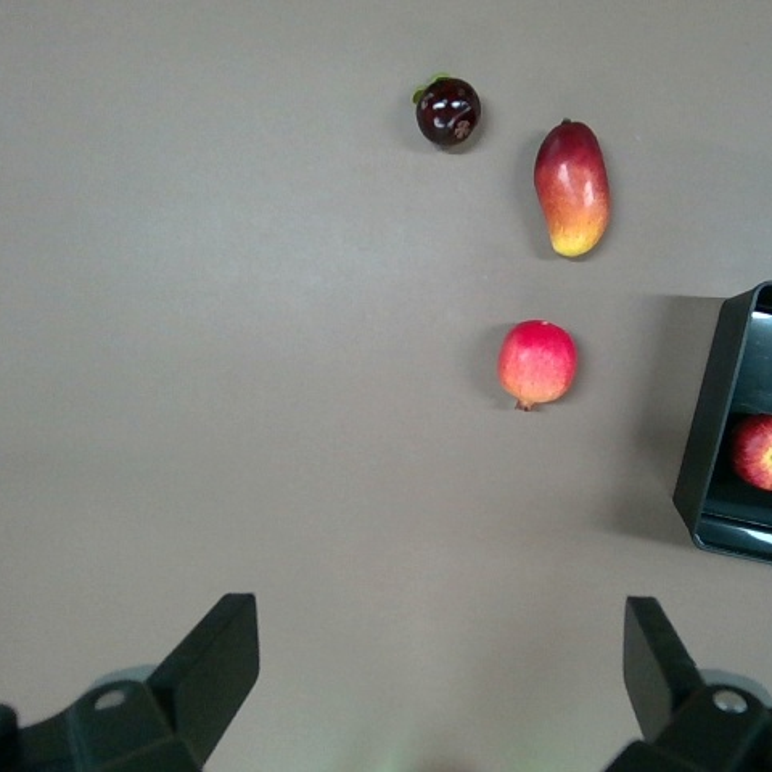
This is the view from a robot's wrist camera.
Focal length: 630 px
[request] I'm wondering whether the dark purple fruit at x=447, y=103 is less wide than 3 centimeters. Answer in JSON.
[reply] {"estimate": false}
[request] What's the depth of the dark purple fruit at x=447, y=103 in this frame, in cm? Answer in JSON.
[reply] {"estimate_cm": 57}
